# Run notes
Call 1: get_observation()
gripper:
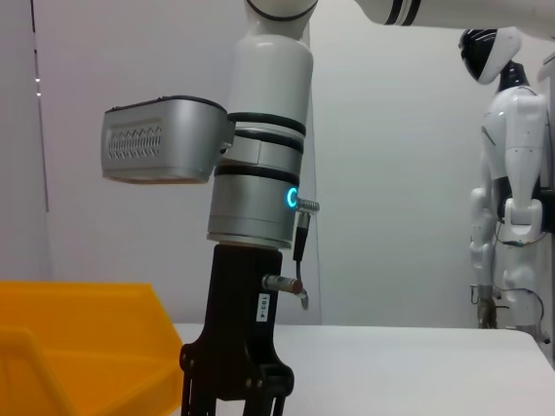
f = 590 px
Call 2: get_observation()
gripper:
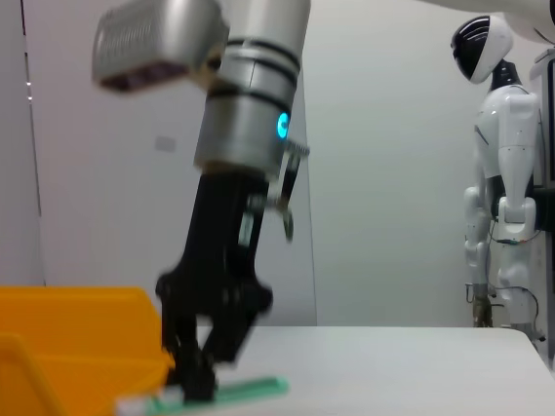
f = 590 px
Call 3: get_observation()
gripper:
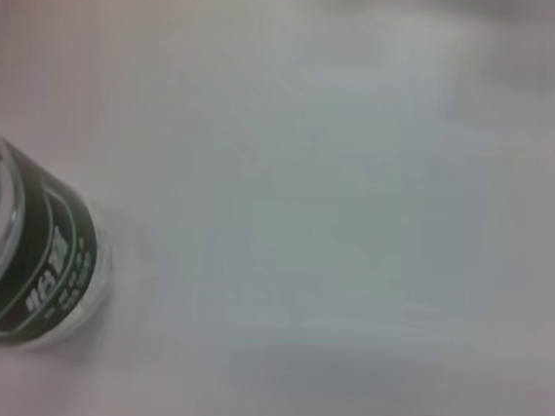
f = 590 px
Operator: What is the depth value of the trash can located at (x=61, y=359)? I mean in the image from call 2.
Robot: 504 mm
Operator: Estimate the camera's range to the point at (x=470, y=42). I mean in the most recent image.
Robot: 239 mm
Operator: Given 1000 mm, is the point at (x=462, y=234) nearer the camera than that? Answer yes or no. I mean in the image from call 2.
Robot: no
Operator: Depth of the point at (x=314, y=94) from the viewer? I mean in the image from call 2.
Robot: 2394 mm
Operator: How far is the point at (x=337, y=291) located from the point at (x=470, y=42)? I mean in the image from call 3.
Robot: 113 mm
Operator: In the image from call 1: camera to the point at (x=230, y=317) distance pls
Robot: 359 mm
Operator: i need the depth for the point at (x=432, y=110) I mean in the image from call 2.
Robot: 2350 mm
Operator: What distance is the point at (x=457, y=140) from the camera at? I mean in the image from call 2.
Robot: 2345 mm
